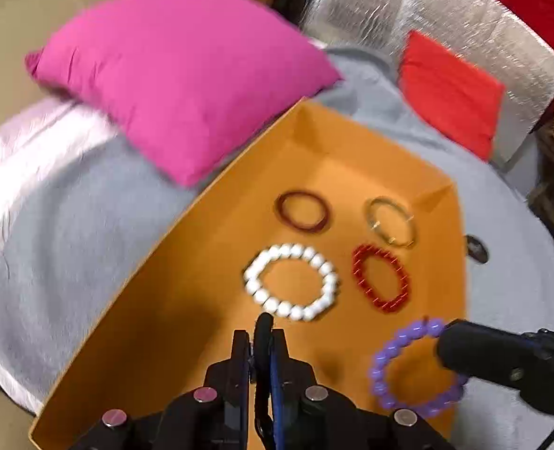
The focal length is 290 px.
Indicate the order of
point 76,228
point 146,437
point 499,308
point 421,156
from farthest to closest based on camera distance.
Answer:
point 421,156, point 499,308, point 76,228, point 146,437

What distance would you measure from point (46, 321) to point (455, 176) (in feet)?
2.06

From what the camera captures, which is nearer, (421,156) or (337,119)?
(337,119)

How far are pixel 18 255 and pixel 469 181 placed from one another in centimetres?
69.8

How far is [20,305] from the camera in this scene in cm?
14.6

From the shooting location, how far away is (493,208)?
17.88 inches

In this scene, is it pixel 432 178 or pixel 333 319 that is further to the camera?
pixel 432 178

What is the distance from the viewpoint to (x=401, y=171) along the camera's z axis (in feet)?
1.02

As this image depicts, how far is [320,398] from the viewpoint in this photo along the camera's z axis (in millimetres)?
70

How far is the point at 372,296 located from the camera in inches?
8.66

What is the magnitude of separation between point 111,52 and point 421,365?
0.40m

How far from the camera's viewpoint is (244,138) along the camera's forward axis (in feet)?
0.87

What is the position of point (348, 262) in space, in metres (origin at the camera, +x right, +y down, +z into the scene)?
(0.061, 0.031, 0.239)

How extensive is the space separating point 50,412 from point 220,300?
12.9 cm

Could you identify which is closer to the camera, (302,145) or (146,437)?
(146,437)

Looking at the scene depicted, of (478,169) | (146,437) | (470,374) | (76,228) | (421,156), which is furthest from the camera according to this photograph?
(478,169)

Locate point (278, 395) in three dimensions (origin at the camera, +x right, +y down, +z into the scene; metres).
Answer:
(0.001, 0.051, 0.075)

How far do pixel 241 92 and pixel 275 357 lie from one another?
0.25 m

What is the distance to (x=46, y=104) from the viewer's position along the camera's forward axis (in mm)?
303

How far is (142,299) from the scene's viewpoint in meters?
0.14

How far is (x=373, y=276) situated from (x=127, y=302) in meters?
0.19

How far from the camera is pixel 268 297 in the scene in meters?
0.19

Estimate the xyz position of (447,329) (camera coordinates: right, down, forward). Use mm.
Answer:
(73, 41, 100)
